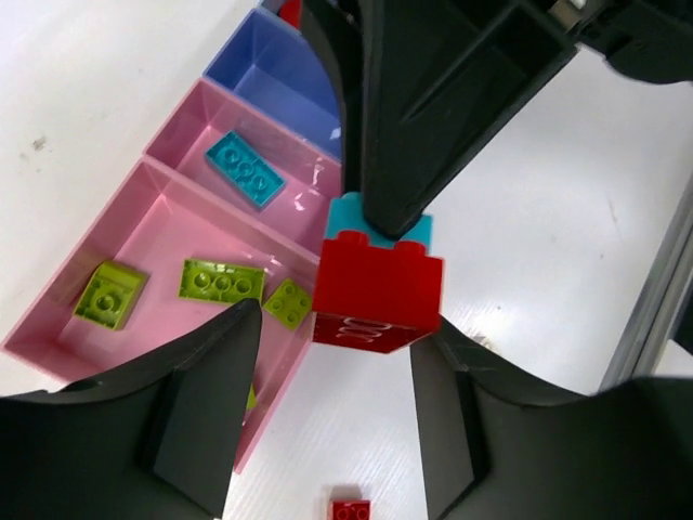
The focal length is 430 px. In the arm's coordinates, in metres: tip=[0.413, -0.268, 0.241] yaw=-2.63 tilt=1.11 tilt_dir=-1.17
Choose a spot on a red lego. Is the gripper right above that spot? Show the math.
Red lego: pixel (376, 297)
Going straight down, the gripper lands at: (329, 311)
Gap right in the picture ≈ 0.004 m
Gap up in the picture ≈ -0.001 m
Picture right, in the arm's axes = (cos(yaw), sin(yaw)) = (cos(-2.63), sin(-2.63)) = (-0.872, -0.490)
Picture up, in the arm's axes = (-sin(yaw), cos(yaw)) = (0.490, -0.872)
Move = gap right × picture right + gap up × picture up = 0.004 × (-0.872, -0.490) + (-0.001) × (0.490, -0.872) = (-0.004, -0.001) m
Goal = tip + move = (0.413, -0.268) + (-0.004, -0.001) = (0.409, -0.269) m
Distance to move = √((-0.004)² + (-0.001)²) = 0.004 m
Lined up (within 0.02 m)? 0.004 < 0.02, so yes
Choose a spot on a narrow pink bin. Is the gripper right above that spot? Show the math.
Narrow pink bin: pixel (210, 113)
Going straight down, the gripper lands at: (329, 311)
Gap right in the picture ≈ -0.069 m
Gap up in the picture ≈ 0.180 m
Picture right, in the arm's axes = (cos(yaw), sin(yaw)) = (cos(-2.63), sin(-2.63)) = (-0.872, -0.490)
Picture up, in the arm's axes = (-sin(yaw), cos(yaw)) = (0.490, -0.872)
Move = gap right × picture right + gap up × picture up = -0.069 × (-0.872, -0.490) + 0.180 × (0.490, -0.872) = (0.148, -0.123) m
Goal = tip + move = (0.413, -0.268) + (0.148, -0.123) = (0.561, -0.391) m
Distance to move = √(0.148² + (-0.123)²) = 0.192 m
Lined up (within 0.02 m)? 0.192 ≥ 0.02, so no
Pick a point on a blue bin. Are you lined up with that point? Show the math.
Blue bin: pixel (267, 65)
Going straight down, the gripper lands at: (329, 311)
Gap right in the picture ≈ -0.024 m
Gap up in the picture ≈ 0.241 m
Picture right, in the arm's axes = (cos(yaw), sin(yaw)) = (cos(-2.63), sin(-2.63)) = (-0.872, -0.490)
Picture up, in the arm's axes = (-sin(yaw), cos(yaw)) = (0.490, -0.872)
Move = gap right × picture right + gap up × picture up = -0.024 × (-0.872, -0.490) + 0.241 × (0.490, -0.872) = (0.139, -0.198) m
Goal = tip + move = (0.413, -0.268) + (0.139, -0.198) = (0.552, -0.466) m
Distance to move = √(0.139² + (-0.198)²) = 0.242 m
Lined up (within 0.02 m)? 0.242 ≥ 0.02, so no
